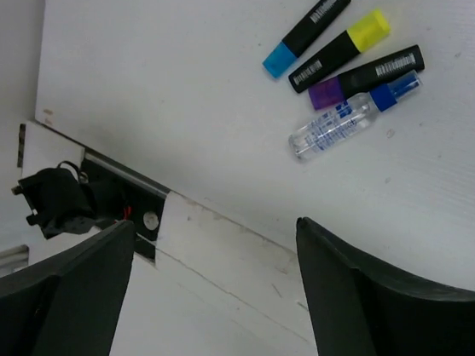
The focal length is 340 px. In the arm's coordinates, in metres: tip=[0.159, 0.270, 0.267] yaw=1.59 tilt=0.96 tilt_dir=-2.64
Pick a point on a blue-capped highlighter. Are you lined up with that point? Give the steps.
Blue-capped highlighter: pixel (309, 28)
Going straight down, the gripper lands at: (353, 187)
Error right in the image ≈ -0.039 m
Error up in the image ≈ 0.164 m
Image right, in the arm's axes = (cos(yaw), sin(yaw)) = (cos(1.59), sin(1.59)) = (-0.019, 1.000)
Image up, in the arm's axes = (-sin(yaw), cos(yaw)) = (-1.000, -0.019)
Move = error right · image right + error up · image up = -0.039 · (-0.019, 1.000) + 0.164 · (-1.000, -0.019) = (-0.163, -0.042) m
Goal = tip + move = (0.159, 0.270) + (-0.163, -0.042) = (-0.004, 0.228) m
Distance to move = √((-0.163)² + (-0.042)²) = 0.168 m
Lined up (within 0.02 m)? 0.168 ≥ 0.02, so no
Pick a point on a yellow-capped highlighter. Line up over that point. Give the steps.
Yellow-capped highlighter: pixel (372, 28)
Going straight down, the gripper lands at: (353, 187)
Error right in the image ≈ 0.022 m
Error up in the image ≈ 0.150 m
Image right, in the arm's axes = (cos(yaw), sin(yaw)) = (cos(1.59), sin(1.59)) = (-0.019, 1.000)
Image up, in the arm's axes = (-sin(yaw), cos(yaw)) = (-1.000, -0.019)
Move = error right · image right + error up · image up = 0.022 · (-0.019, 1.000) + 0.150 · (-1.000, -0.019) = (-0.150, 0.019) m
Goal = tip + move = (0.159, 0.270) + (-0.150, 0.019) = (0.009, 0.289) m
Distance to move = √((-0.150)² + 0.019²) = 0.151 m
Lined up before the move (within 0.02 m)? 0.151 ≥ 0.02, so no
